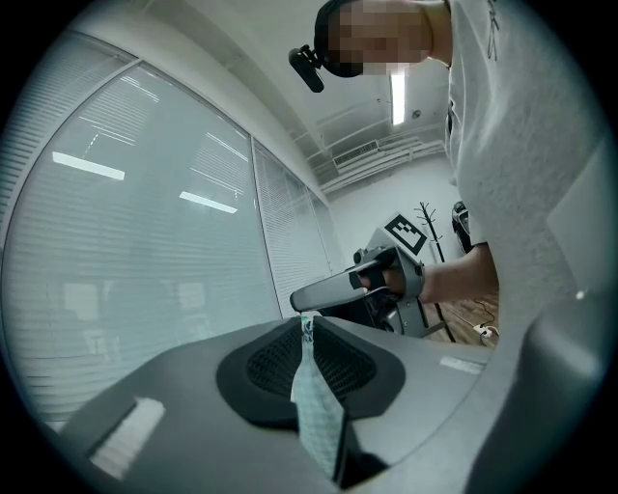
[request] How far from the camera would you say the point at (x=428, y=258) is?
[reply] Estimated at 88.9 in.
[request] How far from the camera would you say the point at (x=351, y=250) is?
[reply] Estimated at 111.8 in.
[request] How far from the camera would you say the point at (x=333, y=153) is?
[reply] Estimated at 110.0 in.
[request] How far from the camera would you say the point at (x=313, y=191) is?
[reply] Estimated at 91.3 in.
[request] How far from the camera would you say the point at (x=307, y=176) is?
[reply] Estimated at 91.7 in.
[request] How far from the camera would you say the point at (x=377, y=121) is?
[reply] Estimated at 83.8 in.
